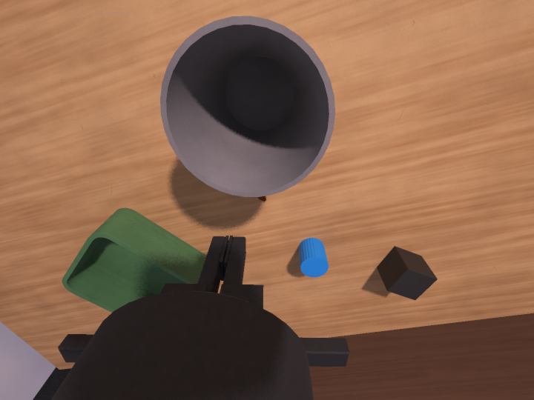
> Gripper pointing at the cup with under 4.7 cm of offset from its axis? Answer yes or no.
no
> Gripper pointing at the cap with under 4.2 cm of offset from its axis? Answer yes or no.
no
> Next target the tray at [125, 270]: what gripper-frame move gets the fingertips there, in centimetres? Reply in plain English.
15.3 cm left, 12.8 cm down and 11.8 cm forward to get there.
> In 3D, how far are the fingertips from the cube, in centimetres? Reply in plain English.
I'd put it at 19.5 cm.
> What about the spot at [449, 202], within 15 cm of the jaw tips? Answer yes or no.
no
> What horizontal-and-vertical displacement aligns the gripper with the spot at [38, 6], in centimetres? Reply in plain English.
Go 14.5 cm left and 13.4 cm up.
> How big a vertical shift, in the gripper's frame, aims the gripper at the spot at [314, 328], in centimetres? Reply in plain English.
Around 23.1 cm down, I think.
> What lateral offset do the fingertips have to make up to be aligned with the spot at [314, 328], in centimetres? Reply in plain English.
For the spot at [314, 328]: 8.7 cm right.
